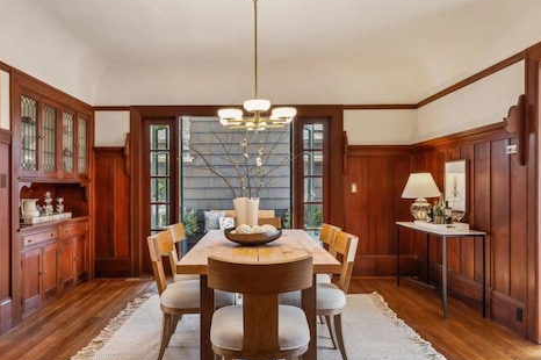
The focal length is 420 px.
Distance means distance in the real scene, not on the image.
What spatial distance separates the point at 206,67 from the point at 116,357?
3857 millimetres

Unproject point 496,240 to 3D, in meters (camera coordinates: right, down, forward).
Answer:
(2.06, 0.56, 3.93)

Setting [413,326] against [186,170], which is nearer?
[413,326]

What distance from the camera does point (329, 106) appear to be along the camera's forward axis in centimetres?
570

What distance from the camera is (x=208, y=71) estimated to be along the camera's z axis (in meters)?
5.61

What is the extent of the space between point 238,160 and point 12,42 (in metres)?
5.41

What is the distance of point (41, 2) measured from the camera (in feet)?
11.9

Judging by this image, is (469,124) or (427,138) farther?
(427,138)

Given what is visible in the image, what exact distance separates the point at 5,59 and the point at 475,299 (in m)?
4.89

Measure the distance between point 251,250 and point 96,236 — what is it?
341 cm

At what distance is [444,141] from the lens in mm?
4925

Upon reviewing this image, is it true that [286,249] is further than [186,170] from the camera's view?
No

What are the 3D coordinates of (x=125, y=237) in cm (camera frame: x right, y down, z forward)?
(-195, 78, 554)

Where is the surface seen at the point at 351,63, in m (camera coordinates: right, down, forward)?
(1.06, -1.53, 5.63)

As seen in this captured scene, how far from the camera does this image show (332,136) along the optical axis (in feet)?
18.7

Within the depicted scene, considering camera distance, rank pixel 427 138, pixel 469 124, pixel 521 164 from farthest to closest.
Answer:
pixel 427 138
pixel 469 124
pixel 521 164

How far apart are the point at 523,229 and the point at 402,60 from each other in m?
2.80

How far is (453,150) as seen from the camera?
187 inches

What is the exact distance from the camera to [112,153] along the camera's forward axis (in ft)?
18.2

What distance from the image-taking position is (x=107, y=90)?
18.3ft

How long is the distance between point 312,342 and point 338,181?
330cm

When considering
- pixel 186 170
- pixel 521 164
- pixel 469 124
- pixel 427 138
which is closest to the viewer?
pixel 521 164

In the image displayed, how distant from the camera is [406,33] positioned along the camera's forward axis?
4542 millimetres
